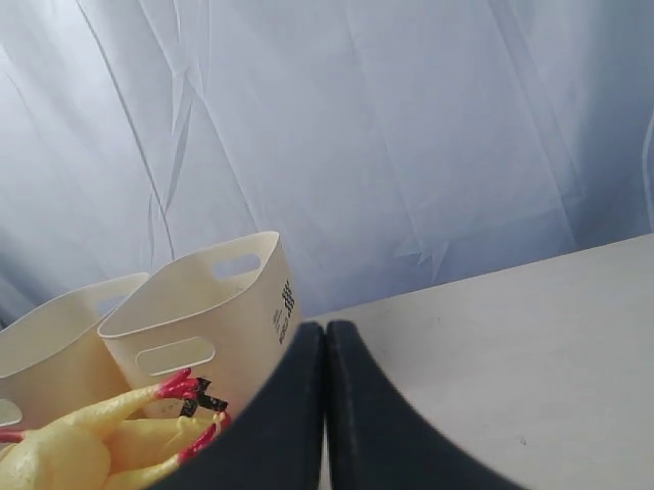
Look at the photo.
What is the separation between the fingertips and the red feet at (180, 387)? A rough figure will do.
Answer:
13 in in a straight line.
